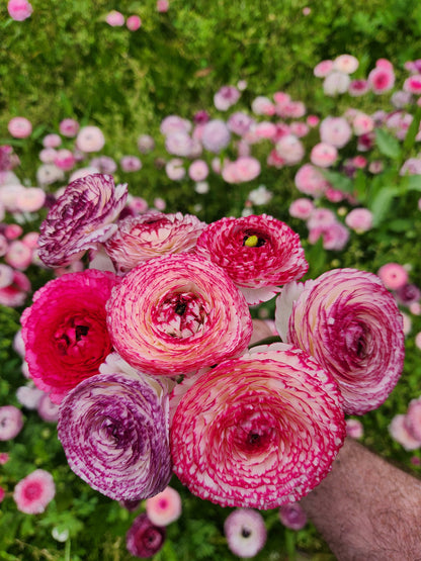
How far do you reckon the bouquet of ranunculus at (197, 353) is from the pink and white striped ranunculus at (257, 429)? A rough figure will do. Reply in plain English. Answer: Measured in 3D, the distance from the bouquet of ranunculus at (197, 353) to the pink and white striped ranunculus at (257, 429) is 52 mm.
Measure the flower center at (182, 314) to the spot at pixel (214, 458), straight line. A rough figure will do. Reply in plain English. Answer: Measured in 3D, the distance from the flower center at (182, 314) to the spot at pixel (214, 458) is 77 mm.
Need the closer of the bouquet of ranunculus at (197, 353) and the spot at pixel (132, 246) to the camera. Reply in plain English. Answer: Of the bouquet of ranunculus at (197, 353) and the spot at pixel (132, 246), the lower depth value goes to the bouquet of ranunculus at (197, 353).
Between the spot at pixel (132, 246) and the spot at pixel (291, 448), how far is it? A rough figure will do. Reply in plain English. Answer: The segment joining the spot at pixel (291, 448) and the spot at pixel (132, 246) has a length of 144 mm.
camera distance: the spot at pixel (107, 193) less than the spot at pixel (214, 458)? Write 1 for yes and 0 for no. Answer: 0
